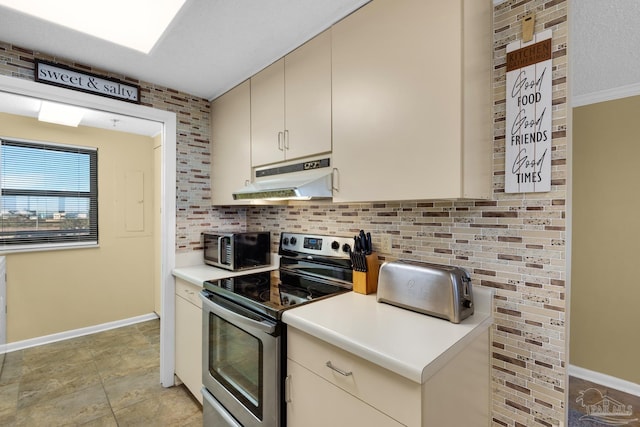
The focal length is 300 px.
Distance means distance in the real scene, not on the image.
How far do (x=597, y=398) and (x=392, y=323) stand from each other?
2346 mm

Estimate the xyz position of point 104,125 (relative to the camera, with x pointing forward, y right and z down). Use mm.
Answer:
(3297, -2350, -960)

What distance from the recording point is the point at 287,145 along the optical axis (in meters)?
1.78

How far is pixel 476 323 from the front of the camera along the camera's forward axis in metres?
1.18

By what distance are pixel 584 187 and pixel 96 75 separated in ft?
12.4

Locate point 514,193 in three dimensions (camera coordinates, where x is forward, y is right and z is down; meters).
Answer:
(1.23, 0.79, -0.08)

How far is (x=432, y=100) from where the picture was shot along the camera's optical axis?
3.70ft

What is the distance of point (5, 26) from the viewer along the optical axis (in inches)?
60.6

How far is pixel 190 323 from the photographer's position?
2.11 m

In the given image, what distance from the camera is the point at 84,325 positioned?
10.8ft

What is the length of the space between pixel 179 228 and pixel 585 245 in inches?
131

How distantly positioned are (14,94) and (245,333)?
6.30 feet

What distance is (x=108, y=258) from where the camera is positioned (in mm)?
3445

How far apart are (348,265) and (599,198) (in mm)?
2245

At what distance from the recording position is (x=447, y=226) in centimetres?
143

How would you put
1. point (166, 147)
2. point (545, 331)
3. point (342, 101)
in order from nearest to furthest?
point (545, 331) → point (342, 101) → point (166, 147)

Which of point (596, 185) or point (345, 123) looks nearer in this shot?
point (345, 123)

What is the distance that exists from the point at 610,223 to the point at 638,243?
0.21 m

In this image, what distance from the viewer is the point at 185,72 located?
6.73 feet

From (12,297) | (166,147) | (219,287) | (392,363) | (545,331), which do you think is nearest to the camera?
(392,363)

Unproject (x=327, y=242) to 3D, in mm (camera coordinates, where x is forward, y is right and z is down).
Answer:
(1952, 48, 187)

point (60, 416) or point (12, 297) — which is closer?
point (60, 416)

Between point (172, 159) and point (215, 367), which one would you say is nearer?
point (215, 367)
